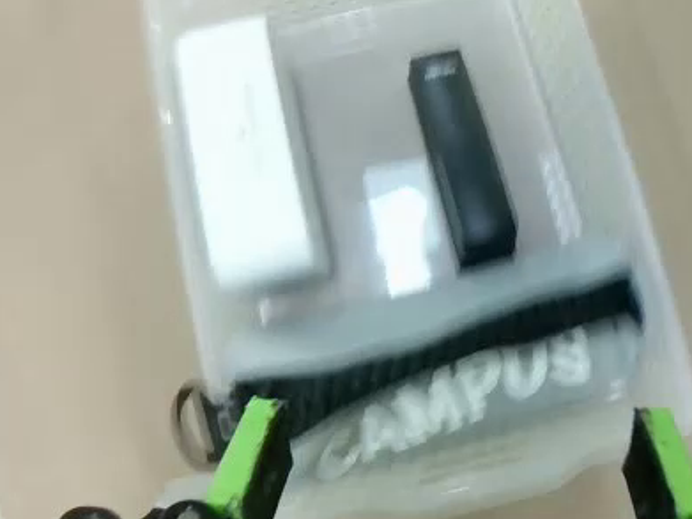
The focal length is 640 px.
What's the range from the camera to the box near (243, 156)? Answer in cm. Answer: Somewhere near 29.6 centimeters.
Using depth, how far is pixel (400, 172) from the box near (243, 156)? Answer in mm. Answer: Estimated: 101 millimeters.
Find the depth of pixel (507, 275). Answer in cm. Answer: 27.2 centimeters, roughly.
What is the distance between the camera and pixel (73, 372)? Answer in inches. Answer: Somewhere near 14.9 inches.
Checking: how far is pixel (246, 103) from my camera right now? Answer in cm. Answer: The depth is 29.9 centimeters.
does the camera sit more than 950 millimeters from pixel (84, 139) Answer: No
